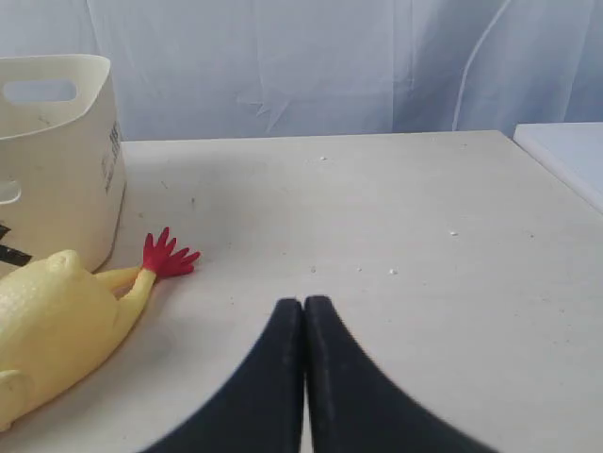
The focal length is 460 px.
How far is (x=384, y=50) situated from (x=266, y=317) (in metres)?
0.500

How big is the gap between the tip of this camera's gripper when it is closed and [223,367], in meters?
0.231

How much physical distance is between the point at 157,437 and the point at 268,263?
0.174 m

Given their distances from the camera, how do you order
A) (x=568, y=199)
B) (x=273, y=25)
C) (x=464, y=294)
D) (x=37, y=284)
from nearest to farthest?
(x=37, y=284), (x=464, y=294), (x=568, y=199), (x=273, y=25)

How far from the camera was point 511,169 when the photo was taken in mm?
581

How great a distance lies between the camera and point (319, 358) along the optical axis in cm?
8.8

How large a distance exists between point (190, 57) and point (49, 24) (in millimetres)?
208

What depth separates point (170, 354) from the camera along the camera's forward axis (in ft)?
1.113

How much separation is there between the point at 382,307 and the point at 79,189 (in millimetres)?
266

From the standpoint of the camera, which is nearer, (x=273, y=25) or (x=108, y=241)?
(x=108, y=241)

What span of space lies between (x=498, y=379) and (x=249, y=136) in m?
0.561

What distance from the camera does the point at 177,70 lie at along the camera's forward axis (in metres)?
0.726

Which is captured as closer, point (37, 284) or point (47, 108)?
point (37, 284)

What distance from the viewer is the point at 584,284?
1.333ft

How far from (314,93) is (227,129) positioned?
0.510ft

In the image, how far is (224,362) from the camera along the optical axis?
0.333m

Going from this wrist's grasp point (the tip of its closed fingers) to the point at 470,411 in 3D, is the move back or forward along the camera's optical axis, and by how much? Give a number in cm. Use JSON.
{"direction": "forward", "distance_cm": 18.3}

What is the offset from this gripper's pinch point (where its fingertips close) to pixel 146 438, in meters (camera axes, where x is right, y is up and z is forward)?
(-0.095, -0.107, 0.166)

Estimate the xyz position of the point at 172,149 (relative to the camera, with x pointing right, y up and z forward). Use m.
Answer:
(-0.173, 0.078, 0.630)

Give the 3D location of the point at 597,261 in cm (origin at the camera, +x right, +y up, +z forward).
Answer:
(27.4, -5.1, 43.3)

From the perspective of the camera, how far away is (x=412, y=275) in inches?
16.28

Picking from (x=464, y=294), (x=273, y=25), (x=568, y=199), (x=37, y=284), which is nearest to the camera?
(x=37, y=284)

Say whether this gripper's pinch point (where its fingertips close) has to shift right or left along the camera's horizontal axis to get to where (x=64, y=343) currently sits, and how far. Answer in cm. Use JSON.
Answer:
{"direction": "left", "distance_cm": 15.1}

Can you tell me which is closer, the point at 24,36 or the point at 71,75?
the point at 71,75

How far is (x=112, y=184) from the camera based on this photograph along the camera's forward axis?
1.533 feet

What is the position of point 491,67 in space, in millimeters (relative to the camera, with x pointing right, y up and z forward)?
(298, 217, 730)

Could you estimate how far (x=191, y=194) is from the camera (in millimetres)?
530
